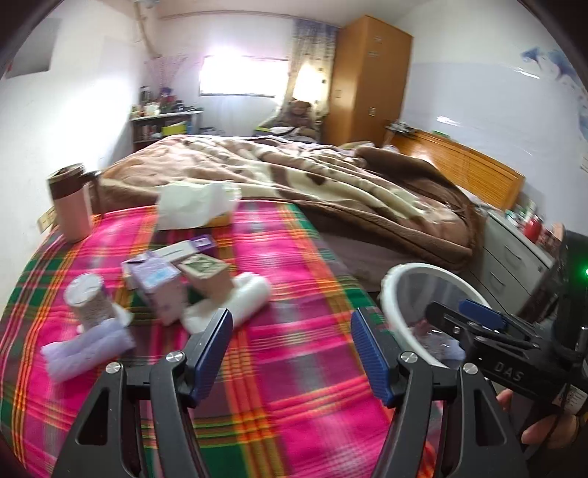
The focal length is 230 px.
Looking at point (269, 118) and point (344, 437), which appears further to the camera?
point (269, 118)

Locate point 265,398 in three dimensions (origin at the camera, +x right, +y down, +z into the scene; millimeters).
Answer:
(-22, 124, 166)

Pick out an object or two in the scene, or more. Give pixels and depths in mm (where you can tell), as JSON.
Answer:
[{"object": "brown cup", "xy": [75, 211]}, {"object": "white plastic roll", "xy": [239, 301], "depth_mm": 227}, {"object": "purple carton", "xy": [156, 283], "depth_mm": 180}, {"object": "crumpled wrapper", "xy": [88, 347]}, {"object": "plaid bedspread", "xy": [286, 264], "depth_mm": 319}]

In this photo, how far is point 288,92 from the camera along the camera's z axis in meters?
2.055

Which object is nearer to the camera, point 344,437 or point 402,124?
point 344,437

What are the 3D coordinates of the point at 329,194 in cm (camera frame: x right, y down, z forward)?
(12.6, -19.7, 72.3)

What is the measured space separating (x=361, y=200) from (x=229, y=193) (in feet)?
1.569

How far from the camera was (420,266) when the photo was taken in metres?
0.355

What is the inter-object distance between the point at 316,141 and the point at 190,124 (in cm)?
135.0

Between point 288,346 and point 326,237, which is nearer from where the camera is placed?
point 288,346

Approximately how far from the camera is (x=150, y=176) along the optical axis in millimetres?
628

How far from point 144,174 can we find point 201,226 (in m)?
0.501

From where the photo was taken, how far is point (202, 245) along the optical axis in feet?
0.968

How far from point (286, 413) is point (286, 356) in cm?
5.9

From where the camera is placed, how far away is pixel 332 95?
6.722 feet

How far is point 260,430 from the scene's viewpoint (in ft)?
0.461

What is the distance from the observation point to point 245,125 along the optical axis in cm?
230.6

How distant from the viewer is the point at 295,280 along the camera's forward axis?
0.295m
